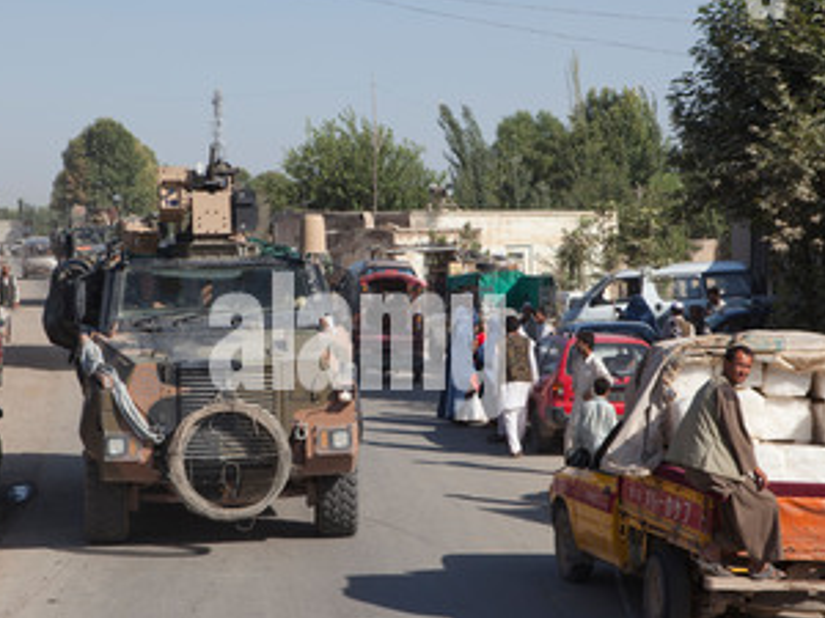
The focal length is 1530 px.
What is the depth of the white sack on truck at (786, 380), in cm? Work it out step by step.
Endpoints: (762, 378), (810, 389)
Real size ≈ 33.5 cm
Size in pixels = √((810 - 762)² + (389 - 378)²) = 49 px
Distance from the camera = focal length · real size / size in pixels = 1530 · 33.5 / 49 = 1046.0 cm
